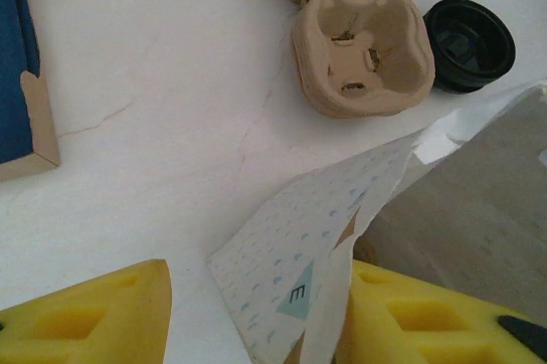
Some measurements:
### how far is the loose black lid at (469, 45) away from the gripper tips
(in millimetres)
approx. 385 millimetres

